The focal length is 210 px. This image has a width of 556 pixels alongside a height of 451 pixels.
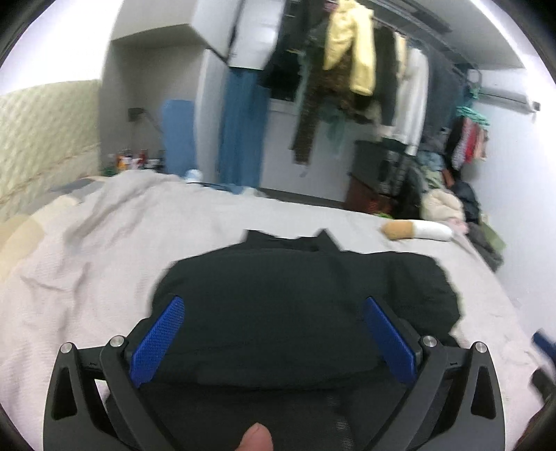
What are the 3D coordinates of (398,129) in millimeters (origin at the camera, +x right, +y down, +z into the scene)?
(812, -676, 1108)

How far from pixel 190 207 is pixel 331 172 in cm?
189.8

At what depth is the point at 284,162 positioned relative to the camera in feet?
7.04

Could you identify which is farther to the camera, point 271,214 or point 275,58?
point 275,58

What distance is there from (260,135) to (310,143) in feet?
2.70

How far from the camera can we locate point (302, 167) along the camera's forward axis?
7.126 feet

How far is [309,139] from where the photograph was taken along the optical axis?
4.057ft

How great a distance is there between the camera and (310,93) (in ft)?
3.73

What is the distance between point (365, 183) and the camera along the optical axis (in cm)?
190.9

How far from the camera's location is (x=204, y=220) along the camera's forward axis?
0.61 meters

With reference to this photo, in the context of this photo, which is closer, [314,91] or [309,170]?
[314,91]

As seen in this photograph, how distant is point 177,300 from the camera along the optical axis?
0.349ft

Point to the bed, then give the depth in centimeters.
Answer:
[104, 264], 36.9 centimeters

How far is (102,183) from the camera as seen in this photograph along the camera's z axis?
552mm

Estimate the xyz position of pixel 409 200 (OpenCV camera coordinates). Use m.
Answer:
(1.225, -0.297, 1.644)

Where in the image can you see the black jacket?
(302, 295)

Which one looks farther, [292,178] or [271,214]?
[292,178]

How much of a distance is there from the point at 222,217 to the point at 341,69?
39.02 inches

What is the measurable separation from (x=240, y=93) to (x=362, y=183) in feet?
4.74
